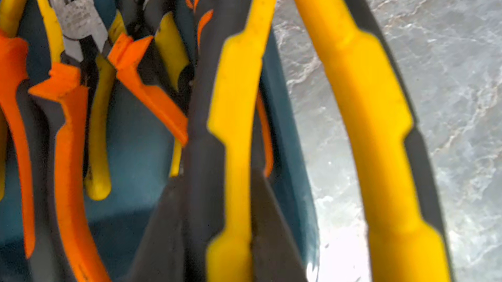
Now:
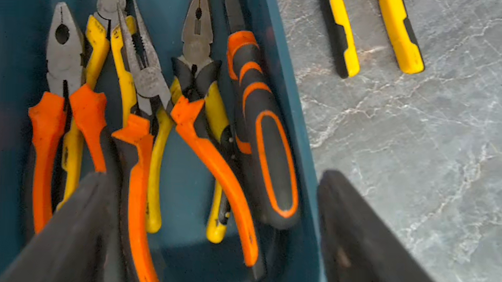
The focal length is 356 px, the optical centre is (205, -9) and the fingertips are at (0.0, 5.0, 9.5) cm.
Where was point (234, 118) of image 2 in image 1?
[195, 56]
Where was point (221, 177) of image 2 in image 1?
[176, 130]
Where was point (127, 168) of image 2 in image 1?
[52, 130]
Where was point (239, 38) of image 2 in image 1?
out of view
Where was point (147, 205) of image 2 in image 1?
[87, 171]
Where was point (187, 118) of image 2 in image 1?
[130, 61]
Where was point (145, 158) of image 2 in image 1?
[76, 116]
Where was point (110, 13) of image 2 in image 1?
out of view
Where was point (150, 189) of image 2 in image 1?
[93, 150]
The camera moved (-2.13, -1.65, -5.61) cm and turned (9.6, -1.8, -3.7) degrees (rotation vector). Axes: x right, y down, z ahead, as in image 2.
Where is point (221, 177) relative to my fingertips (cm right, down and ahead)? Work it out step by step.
Match in image 1: (176, 130)
Lens distortion: small
With the camera's turn undone = (176, 130) rotated by (-9.6, 1.8, 3.7) degrees = (174, 202)
Disparity in x = 174 - 221 = -47 px
Pixels from centre = 174 - 205 = -31 px
Depth = (focal length * move right - pixels from centre * move ahead) / disparity = (356 * (-2.13) - (-31) * (-5.61)) / (-47) = (-758.28 - 173.91) / (-47) = -932.19 / (-47) = 19.8 cm
Right of the camera ≈ 0.9 cm
Down from the camera ≈ 9.7 cm
Offset = (right, down, depth) - fingertips = (0.9, 9.7, 19.8) - (0.0, 5.0, 9.5) = (0.9, 4.7, 10.3) cm
Between the fingers? no
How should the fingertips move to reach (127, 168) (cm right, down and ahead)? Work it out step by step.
Match in image 1: (52, 130)
Lens distortion: small
With the camera's turn undone = (52, 130) rotated by (-9.6, 1.8, 3.7) degrees = (42, 191)
Disparity in x = 42 - 127 = -85 px
Pixels from centre = 42 - 205 = -163 px
Depth = (focal length * move right - pixels from centre * move ahead) / disparity = (356 * (-2.13) - (-163) * (-5.61)) / (-85) = (-758.28 - 914.43) / (-85) = -1672.71 / (-85) = 19.7 cm
Right of the camera ≈ -4.3 cm
Down from the camera ≈ 9.2 cm
Offset = (right, down, depth) - fingertips = (-4.3, 9.2, 19.7) - (0.0, 5.0, 9.5) = (-4.3, 4.2, 10.2) cm
Between the fingers? no
